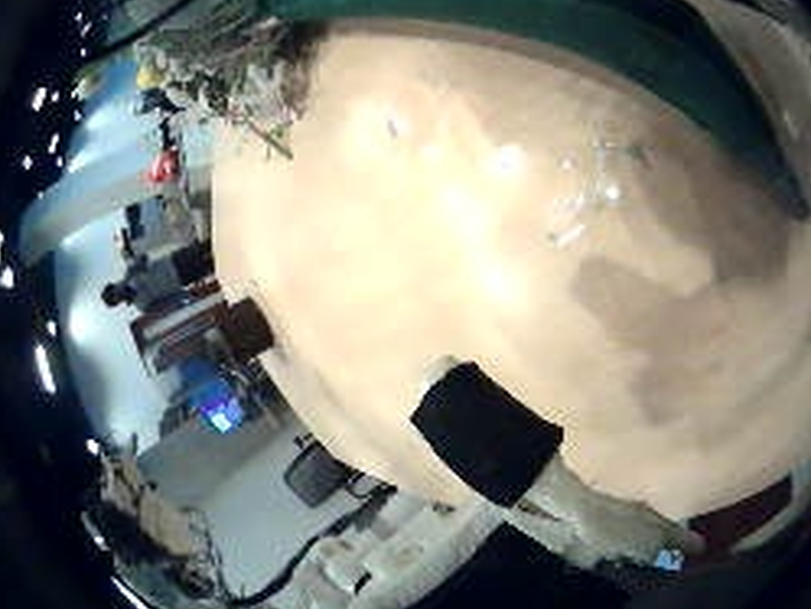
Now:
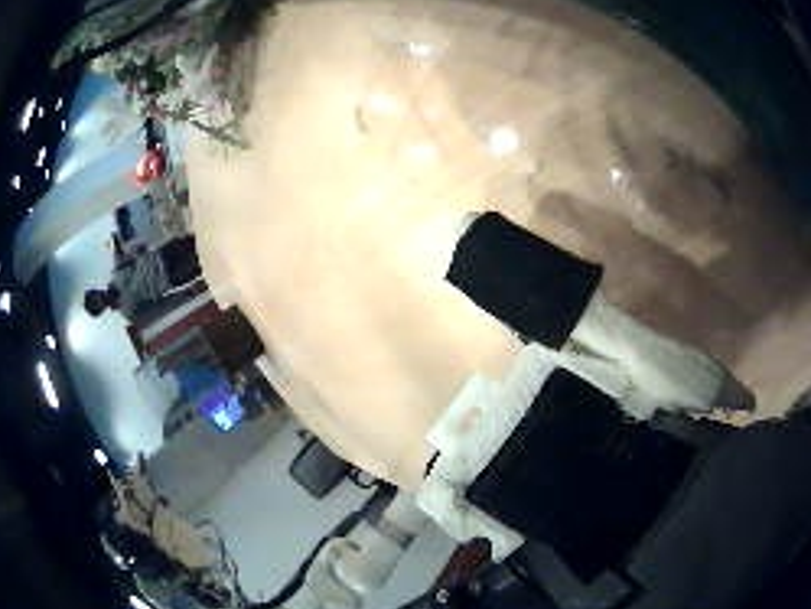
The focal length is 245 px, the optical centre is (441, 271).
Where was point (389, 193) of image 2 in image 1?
[416, 196]
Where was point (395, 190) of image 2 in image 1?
[422, 193]
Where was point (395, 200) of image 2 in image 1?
[421, 201]
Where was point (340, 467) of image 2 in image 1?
[337, 477]
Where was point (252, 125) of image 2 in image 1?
[295, 133]
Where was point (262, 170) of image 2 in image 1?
[299, 174]
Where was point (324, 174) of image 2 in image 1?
[361, 179]
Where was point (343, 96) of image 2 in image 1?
[383, 118]
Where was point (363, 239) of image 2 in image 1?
[391, 232]
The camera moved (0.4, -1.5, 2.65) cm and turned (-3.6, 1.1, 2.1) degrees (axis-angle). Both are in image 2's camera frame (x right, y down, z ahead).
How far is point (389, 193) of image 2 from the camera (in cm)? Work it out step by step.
Same point in image 1: (416, 196)
Lens distortion: small
With the camera's turn undone = (416, 196) rotated by (3.6, -1.1, -2.1) degrees = (408, 180)
Disparity in x = 408 - 389 = 19 px
Pixels from centre = 408 - 441 = -33 px
Depth = (focal length × move right - pixels from centre × move ahead) / disparity = (245 × 0.4 - (-33) × 2.65) / 19 = (98 - (-87.45)) / 19 = 185.45 / 19 = 9.8 cm
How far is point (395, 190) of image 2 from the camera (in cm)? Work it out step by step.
Same point in image 1: (422, 193)
Lens distortion: small
With the camera's turn undone = (422, 193) rotated by (3.6, -1.1, -2.1) degrees = (414, 176)
Disparity in x = 414 - 395 = 19 px
Pixels from centre = 414 - 441 = -27 px
Depth = (focal length × move right - pixels from centre × move ahead) / disparity = (245 × 0.4 - (-27) × 2.65) / 19 = (98 - (-71.55)) / 19 = 169.55 / 19 = 8.9 cm
